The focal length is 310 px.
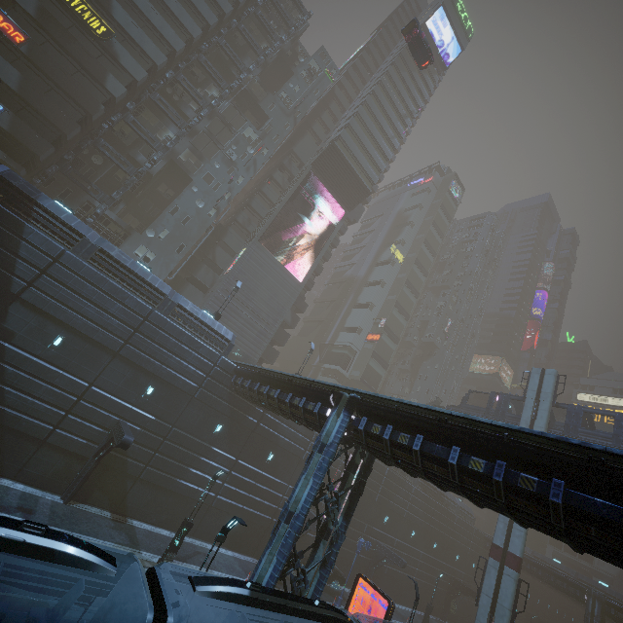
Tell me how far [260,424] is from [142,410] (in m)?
9.17

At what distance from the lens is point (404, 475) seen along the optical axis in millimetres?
38188

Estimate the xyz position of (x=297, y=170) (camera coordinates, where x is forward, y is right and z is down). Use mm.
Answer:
(46719, -2117, -21096)

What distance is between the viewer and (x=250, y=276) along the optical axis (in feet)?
126

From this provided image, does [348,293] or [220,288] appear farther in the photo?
[348,293]

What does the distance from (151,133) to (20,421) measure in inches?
1110

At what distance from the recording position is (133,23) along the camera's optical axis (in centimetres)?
3019

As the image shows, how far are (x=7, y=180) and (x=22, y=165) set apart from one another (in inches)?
440

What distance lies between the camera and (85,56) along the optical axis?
27.8m

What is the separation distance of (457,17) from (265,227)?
5915cm

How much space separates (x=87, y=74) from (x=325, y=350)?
52196mm

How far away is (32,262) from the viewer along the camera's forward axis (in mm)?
18000

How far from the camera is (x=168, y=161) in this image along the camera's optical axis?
114ft

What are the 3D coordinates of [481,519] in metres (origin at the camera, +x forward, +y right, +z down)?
(76.25, 41.58, 50.87)

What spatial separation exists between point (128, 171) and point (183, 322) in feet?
59.5

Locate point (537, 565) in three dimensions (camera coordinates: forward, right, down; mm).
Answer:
(42312, 30743, 34445)

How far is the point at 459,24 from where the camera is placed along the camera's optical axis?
59469 mm

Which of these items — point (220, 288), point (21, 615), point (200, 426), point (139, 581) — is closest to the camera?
point (139, 581)

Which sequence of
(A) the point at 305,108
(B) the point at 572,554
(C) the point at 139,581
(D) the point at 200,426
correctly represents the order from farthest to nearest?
(B) the point at 572,554
(A) the point at 305,108
(D) the point at 200,426
(C) the point at 139,581

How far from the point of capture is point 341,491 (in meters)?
14.9

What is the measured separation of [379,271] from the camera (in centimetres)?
6850

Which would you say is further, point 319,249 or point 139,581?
point 319,249
